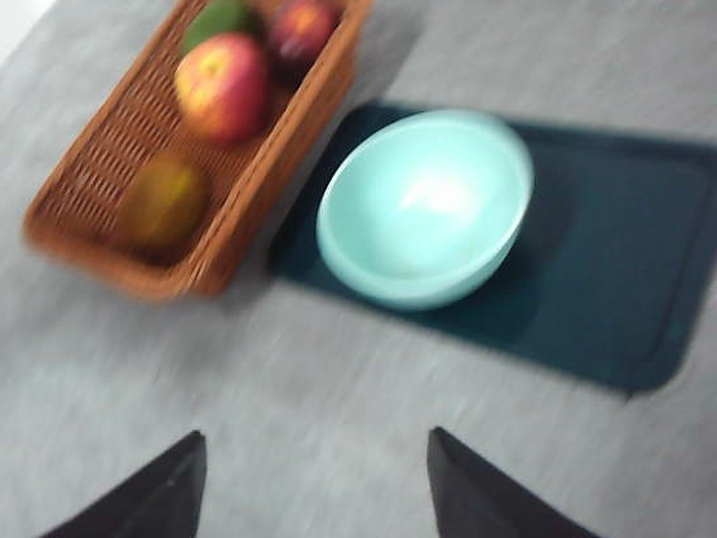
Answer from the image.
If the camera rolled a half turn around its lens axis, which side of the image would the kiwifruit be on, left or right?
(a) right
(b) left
a

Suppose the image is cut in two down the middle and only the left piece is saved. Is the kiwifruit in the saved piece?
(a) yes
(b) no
a

